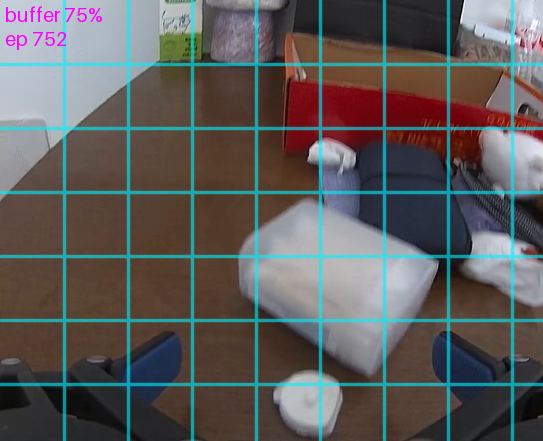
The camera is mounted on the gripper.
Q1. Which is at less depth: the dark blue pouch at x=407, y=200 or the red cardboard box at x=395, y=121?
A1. dark blue pouch

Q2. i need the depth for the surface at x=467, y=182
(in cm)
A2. 24.9

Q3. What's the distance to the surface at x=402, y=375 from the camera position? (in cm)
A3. 18.0

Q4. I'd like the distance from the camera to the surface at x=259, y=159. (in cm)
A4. 34.5

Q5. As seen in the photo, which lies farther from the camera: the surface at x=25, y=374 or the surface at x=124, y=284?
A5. surface at x=124, y=284

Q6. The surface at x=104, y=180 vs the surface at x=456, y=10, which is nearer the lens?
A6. surface at x=104, y=180

